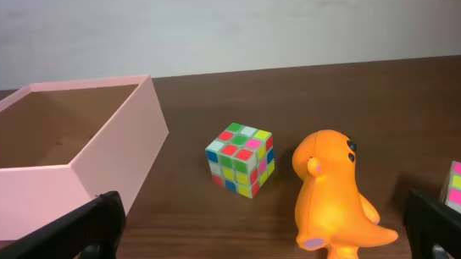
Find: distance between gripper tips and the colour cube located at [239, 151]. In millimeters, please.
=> Around 204 millimeters to the colour cube located at [239, 151].
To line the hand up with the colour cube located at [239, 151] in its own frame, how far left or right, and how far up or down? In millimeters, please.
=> The sideways and vertical offset from the gripper's axis to the colour cube located at [239, 151] is 20 millimeters left and 98 millimeters down.
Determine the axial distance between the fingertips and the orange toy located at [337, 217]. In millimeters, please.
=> The orange toy located at [337, 217] is 91 millimeters ahead.
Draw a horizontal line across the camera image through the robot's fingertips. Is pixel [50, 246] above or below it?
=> Pixel [50, 246] appears below the robot's fingertips in the camera image.
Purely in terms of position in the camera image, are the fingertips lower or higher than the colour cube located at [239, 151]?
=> In the camera image, the fingertips appear lower than the colour cube located at [239, 151].
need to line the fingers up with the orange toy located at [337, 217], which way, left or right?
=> Right, judging by the image.
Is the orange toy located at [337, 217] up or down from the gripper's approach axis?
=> In the gripper's frame, the vertical direction toward the orange toy located at [337, 217] is down.
